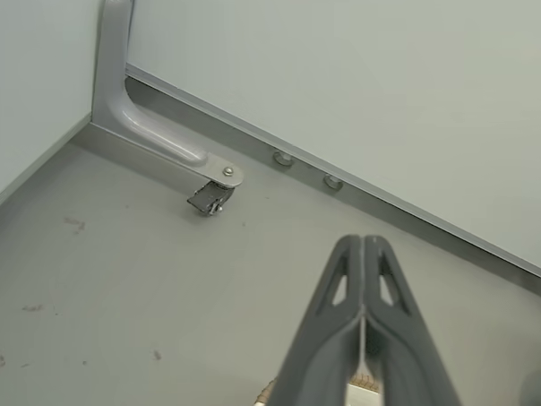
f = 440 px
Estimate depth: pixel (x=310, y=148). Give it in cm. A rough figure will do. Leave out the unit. 73
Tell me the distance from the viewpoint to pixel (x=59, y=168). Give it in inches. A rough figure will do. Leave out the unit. 26
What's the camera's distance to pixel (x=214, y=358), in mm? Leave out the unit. 539
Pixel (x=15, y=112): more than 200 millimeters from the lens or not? yes
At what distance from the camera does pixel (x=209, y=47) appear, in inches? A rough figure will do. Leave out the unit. 26
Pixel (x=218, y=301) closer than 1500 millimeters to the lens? yes
